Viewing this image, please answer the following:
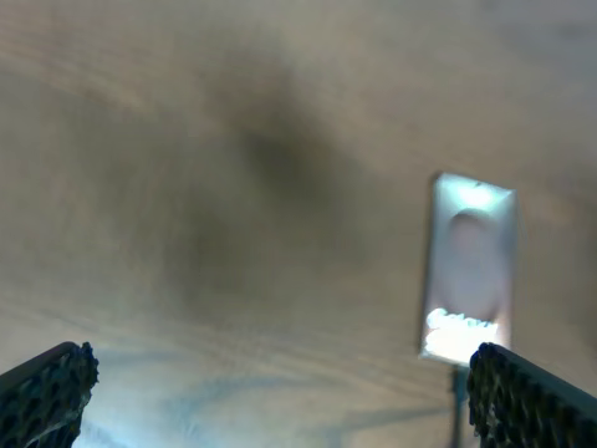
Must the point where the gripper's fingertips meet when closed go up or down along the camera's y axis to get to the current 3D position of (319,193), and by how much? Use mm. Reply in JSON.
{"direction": "up", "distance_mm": 59}

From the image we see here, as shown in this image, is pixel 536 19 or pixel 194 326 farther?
pixel 536 19

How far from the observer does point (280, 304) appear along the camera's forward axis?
0.31 m

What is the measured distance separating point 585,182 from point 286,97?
1.048ft

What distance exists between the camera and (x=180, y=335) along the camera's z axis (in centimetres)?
28.4

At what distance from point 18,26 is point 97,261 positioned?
0.20 metres

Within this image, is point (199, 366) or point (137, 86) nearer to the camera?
point (199, 366)

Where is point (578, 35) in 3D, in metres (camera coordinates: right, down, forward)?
(0.326, -0.220, 0.480)

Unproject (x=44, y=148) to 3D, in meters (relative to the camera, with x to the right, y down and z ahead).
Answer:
(-0.189, -0.056, 0.291)

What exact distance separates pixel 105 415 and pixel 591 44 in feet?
2.03

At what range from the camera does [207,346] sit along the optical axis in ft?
0.94

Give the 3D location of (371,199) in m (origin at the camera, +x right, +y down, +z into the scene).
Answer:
(0.062, -0.021, 0.352)

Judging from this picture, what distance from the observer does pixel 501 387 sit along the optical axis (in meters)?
0.09

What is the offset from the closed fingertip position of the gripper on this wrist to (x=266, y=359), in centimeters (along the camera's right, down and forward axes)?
(-1.9, 6.5, 20.1)

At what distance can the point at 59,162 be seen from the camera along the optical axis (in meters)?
0.29

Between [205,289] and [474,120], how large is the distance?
30.6 cm

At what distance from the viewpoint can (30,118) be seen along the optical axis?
0.963 feet

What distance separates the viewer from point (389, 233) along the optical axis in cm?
34.9

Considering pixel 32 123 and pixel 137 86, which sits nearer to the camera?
pixel 32 123

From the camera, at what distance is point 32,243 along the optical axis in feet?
0.90

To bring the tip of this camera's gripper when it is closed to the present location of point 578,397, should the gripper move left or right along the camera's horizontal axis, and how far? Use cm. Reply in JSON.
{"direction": "right", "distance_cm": 5.3}

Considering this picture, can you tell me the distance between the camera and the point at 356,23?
39.9 centimetres

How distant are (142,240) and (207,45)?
7.11 inches

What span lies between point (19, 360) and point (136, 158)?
0.524ft

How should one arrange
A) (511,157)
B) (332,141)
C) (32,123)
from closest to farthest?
1. (32,123)
2. (332,141)
3. (511,157)

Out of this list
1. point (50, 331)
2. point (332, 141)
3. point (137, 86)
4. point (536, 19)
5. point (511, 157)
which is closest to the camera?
point (50, 331)

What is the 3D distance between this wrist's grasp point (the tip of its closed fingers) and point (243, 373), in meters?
0.21
